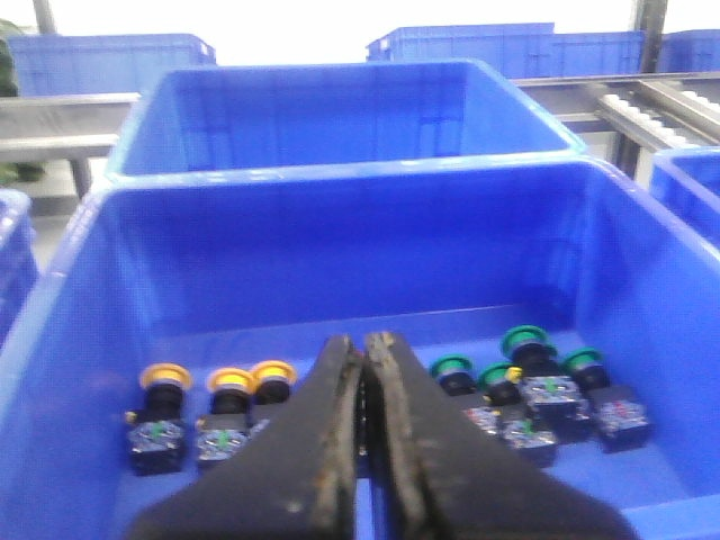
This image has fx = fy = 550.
the spot at <691, 113> distance from viewpoint	40.5 inches.
the spot at <402, 107> depth	28.6 inches.
the spot at <323, 367> depth (from camera)	3.9 inches.
